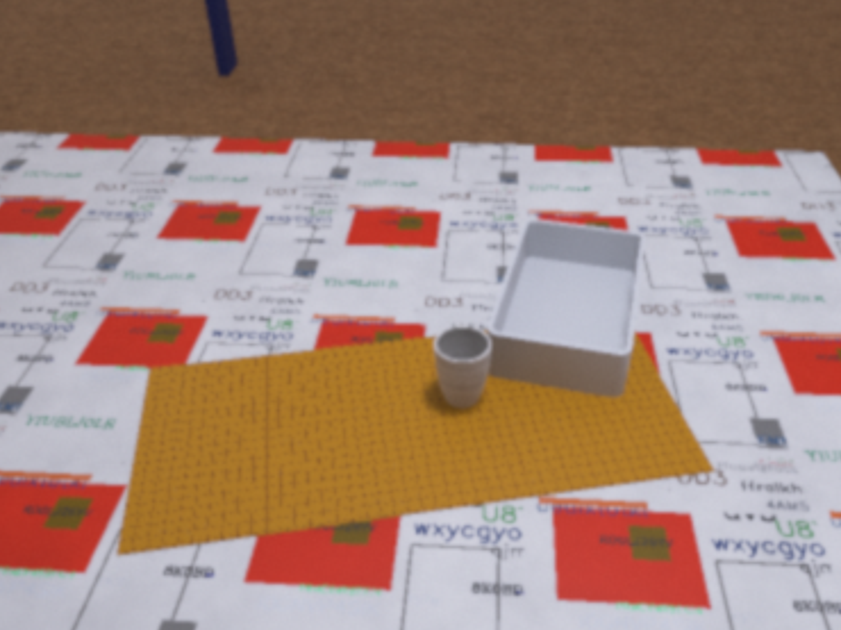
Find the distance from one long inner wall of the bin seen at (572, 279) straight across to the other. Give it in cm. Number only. 11.3
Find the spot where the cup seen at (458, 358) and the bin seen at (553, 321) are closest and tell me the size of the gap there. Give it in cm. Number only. 1.3
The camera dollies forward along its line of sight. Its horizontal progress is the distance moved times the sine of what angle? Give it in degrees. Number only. 52
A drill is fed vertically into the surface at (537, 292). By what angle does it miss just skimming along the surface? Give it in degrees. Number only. 90
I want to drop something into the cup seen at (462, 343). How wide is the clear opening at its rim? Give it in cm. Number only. 4.2
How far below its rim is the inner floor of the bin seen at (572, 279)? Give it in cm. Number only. 4.4
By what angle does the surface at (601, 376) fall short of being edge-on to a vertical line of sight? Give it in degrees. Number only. 0
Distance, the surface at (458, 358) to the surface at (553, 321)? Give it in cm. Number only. 12.2
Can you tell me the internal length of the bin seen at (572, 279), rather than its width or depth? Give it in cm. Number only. 18.5
